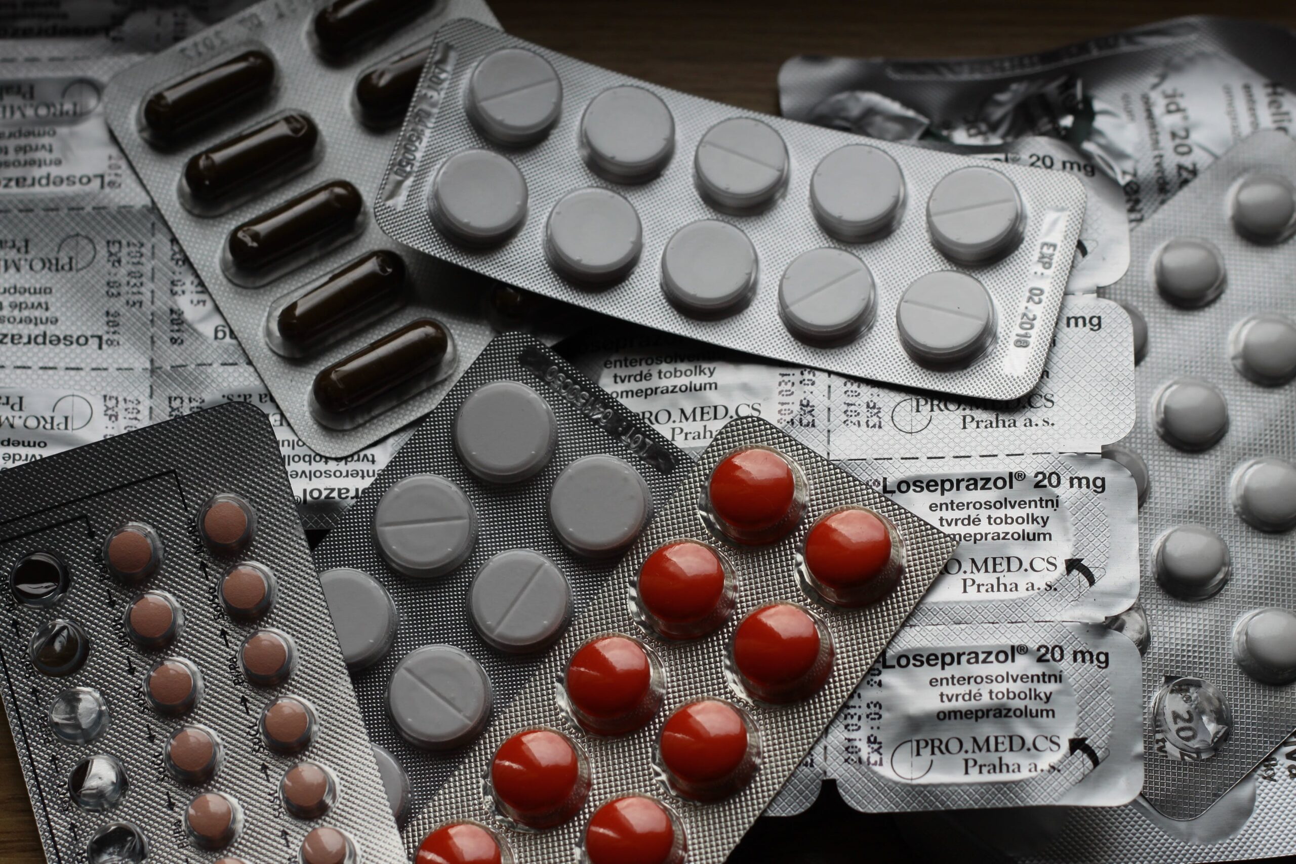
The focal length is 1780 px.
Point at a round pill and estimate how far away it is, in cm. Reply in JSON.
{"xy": [438, 697], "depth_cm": 22.6}
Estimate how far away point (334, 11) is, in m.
0.25
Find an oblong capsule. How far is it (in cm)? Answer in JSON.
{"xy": [381, 373], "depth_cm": 23.7}
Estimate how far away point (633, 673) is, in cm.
21.9
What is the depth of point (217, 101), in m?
0.25
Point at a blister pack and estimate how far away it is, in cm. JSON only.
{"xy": [732, 218], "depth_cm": 24.1}
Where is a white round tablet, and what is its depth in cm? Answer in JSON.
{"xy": [599, 505], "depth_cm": 23.0}
